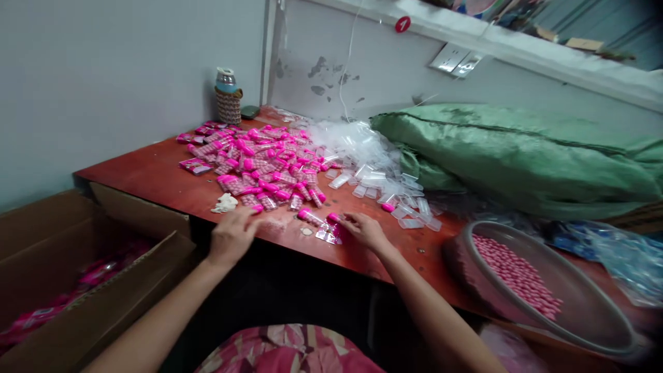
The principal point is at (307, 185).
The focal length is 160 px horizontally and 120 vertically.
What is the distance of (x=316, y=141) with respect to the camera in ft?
2.246

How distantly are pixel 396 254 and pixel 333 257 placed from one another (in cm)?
13.3

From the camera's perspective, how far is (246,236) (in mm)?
286

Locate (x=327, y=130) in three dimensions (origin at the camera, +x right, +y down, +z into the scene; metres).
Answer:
(0.091, -0.337, 0.748)

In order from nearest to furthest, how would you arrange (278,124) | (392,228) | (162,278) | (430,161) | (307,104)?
(162,278) < (392,228) < (430,161) < (278,124) < (307,104)

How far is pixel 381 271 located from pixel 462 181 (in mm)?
525

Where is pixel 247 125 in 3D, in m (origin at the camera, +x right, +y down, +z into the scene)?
(-0.262, -0.343, 0.690)

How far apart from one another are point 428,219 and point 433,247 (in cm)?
11.9

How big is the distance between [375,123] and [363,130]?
56mm

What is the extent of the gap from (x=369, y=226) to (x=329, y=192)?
0.672 ft

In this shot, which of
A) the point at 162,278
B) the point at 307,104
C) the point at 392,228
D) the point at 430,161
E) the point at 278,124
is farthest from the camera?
the point at 307,104

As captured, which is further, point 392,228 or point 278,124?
point 278,124

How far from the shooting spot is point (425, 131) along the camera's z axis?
0.545 metres

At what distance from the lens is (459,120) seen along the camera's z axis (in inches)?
21.16

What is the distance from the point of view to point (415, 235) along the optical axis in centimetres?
48.7

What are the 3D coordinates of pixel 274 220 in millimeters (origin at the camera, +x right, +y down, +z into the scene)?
(-85, 114, 401)

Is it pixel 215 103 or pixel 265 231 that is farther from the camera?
pixel 215 103

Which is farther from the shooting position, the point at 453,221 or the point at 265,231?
the point at 453,221

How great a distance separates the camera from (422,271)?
0.401 metres

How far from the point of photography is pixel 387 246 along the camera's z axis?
323 mm

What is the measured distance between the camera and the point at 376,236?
335mm

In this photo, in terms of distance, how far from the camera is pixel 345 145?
0.620 meters

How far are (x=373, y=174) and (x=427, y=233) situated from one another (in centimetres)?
29.9
